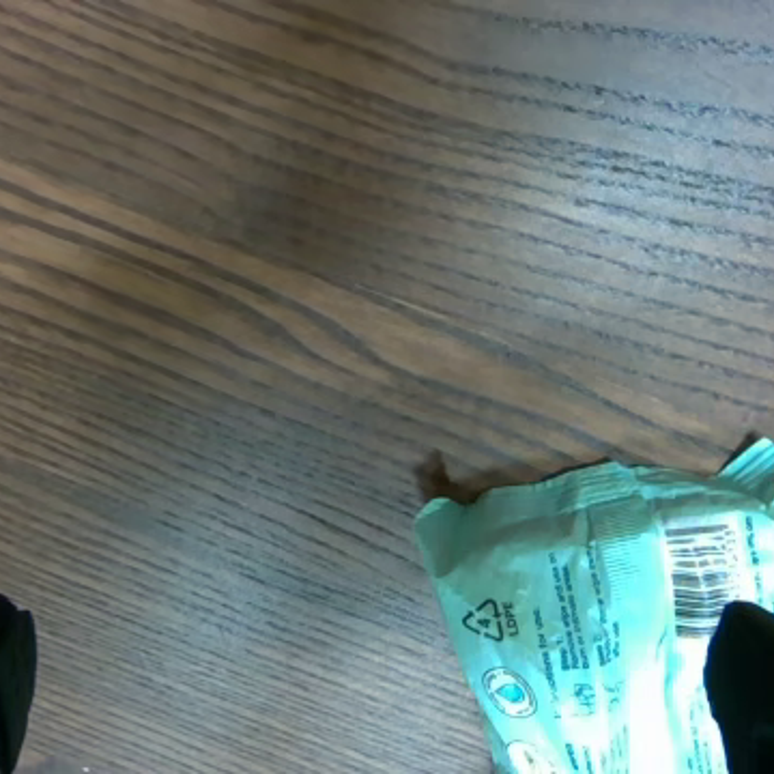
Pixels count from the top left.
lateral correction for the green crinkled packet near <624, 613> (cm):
right by 6
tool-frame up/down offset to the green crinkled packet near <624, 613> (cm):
down by 3
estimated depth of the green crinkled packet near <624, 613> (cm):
15
